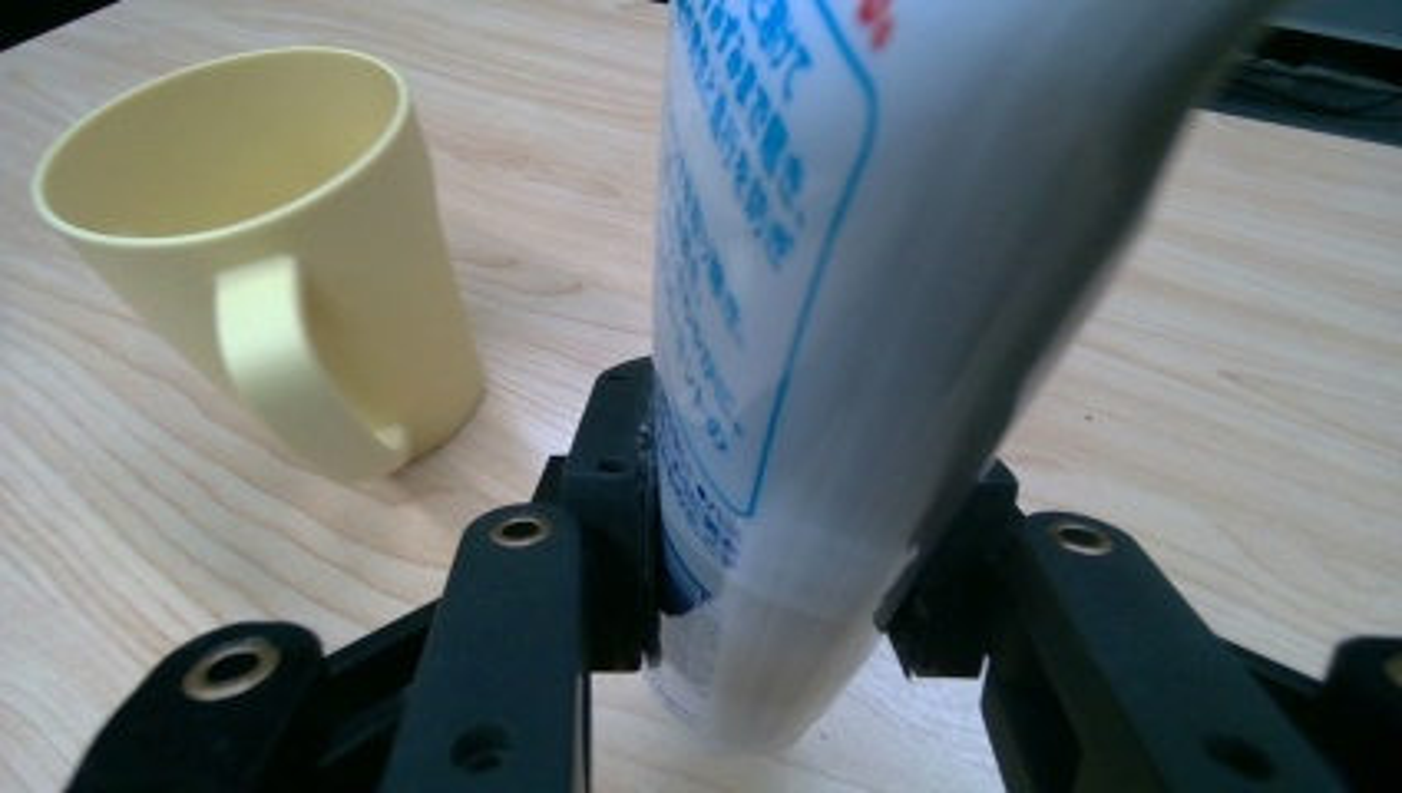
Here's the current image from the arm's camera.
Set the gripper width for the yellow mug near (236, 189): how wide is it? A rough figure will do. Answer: 8 cm
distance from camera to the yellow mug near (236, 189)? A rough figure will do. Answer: 22 cm
